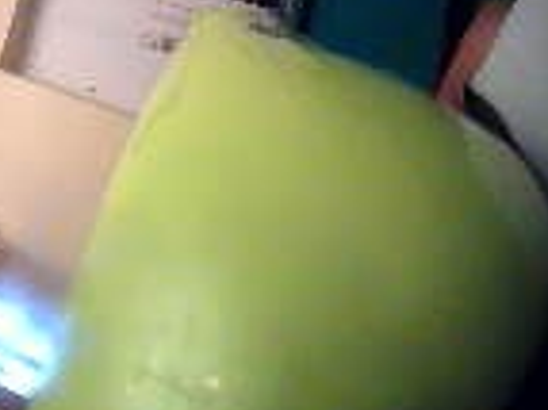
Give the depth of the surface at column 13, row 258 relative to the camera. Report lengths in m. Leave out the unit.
1.75
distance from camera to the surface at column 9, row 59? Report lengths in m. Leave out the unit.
1.88
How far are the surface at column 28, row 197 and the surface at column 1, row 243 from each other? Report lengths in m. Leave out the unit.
0.49
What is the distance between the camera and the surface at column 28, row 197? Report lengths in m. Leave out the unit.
1.97
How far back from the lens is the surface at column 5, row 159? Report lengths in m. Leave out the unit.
1.88
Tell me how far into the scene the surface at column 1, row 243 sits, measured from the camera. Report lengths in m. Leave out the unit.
1.72
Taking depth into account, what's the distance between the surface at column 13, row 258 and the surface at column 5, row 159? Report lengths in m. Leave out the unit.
0.96
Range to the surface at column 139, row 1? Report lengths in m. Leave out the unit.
2.21
